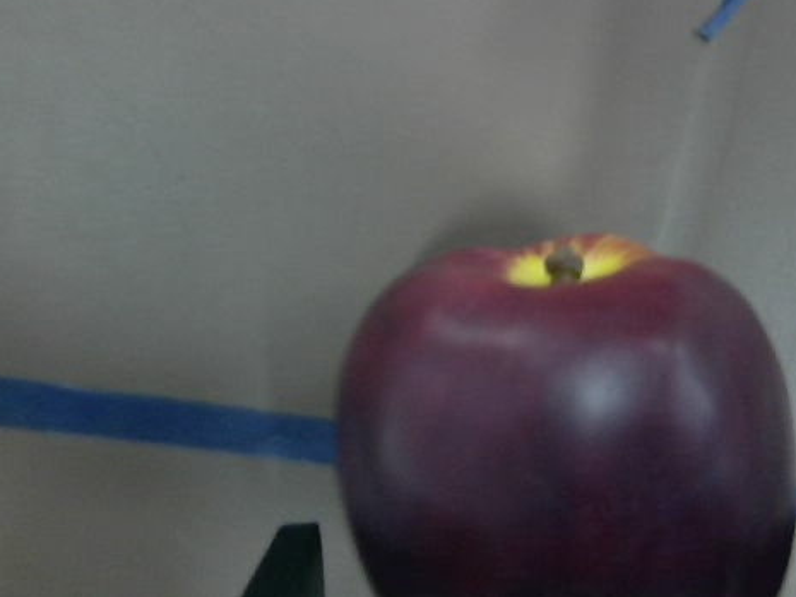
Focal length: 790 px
[request] How far away is the red apple from the hand's fingertips? Roughly is fine. Write numbers in words.
[reply] forty-three millimetres
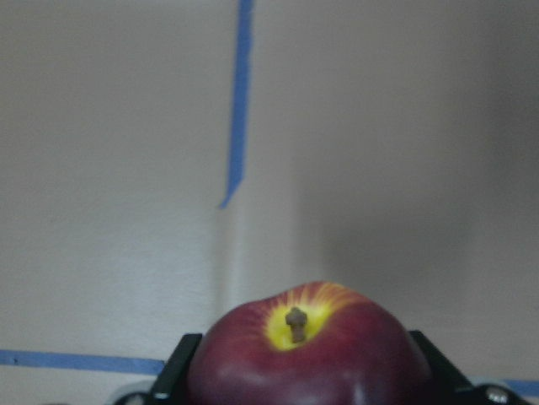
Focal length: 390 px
[request] How far away is the red apple from the hand's fingertips? Roughly is fine. Write numbers in words.
[reply] fifty-one millimetres
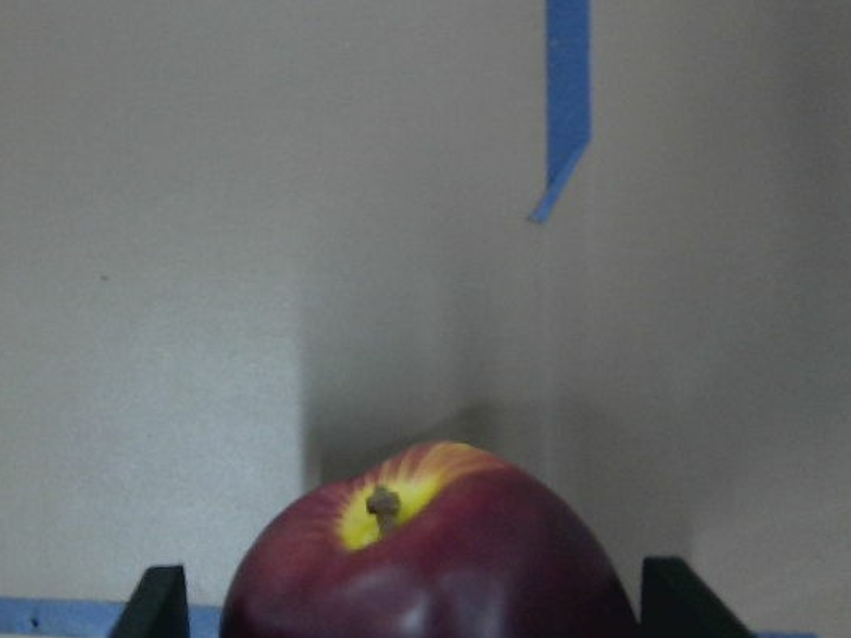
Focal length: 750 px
[request] How far away is the red apple from the hand's fingertips? Roughly is fine. Write numbers in words.
[reply] thirty-three millimetres
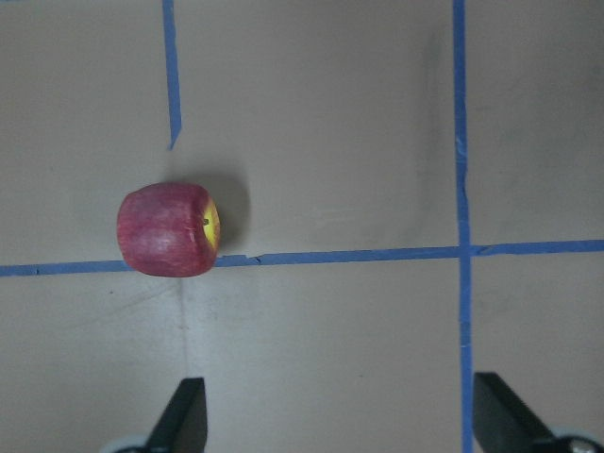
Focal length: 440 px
[request] How far away is the red apple from the hand's fingertips? Roughly is fine. Write numbers in words.
[reply] two hundred three millimetres
